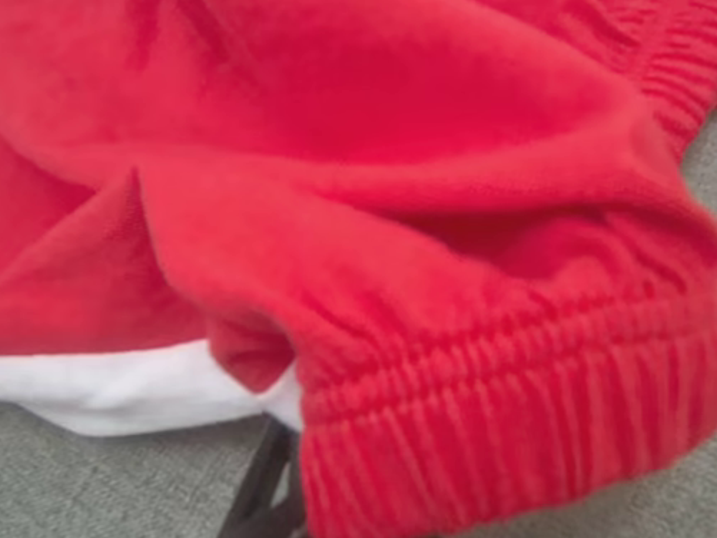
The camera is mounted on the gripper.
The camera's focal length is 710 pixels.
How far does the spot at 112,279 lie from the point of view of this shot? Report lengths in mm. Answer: 116mm.
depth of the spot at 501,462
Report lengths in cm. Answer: Roughly 7.8cm from the viewpoint.
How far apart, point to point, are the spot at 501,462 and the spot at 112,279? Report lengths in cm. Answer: I'd say 7.2cm.
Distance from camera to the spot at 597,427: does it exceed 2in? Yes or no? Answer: Yes
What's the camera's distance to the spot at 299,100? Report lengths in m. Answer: It's roughly 0.121m from the lens.
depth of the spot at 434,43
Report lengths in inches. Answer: It's 4.2in away.
